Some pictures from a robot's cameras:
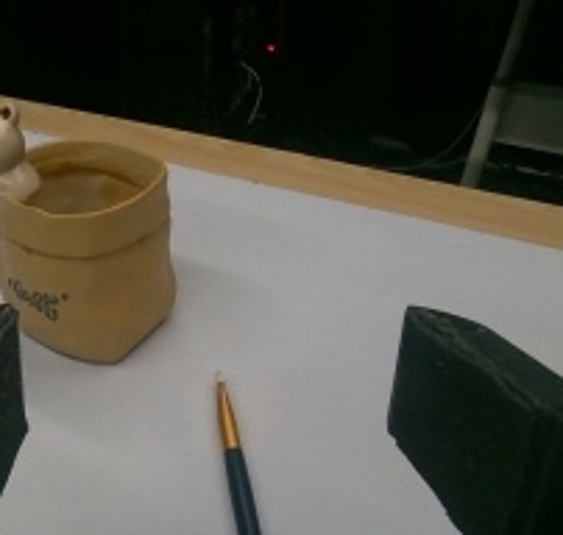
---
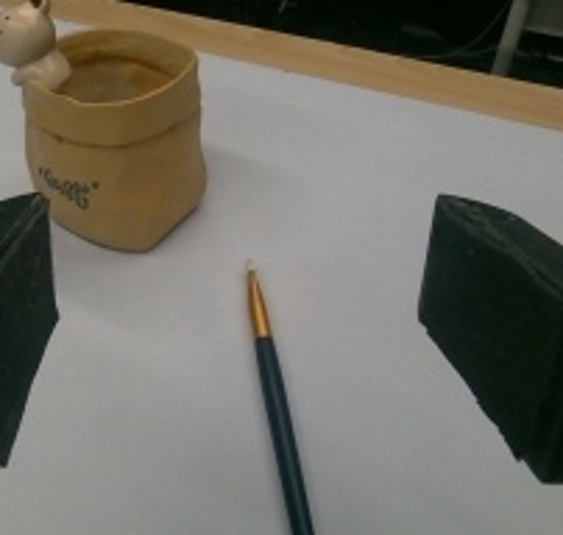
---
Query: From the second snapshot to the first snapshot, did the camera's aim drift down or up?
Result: up
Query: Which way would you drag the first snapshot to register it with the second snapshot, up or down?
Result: up
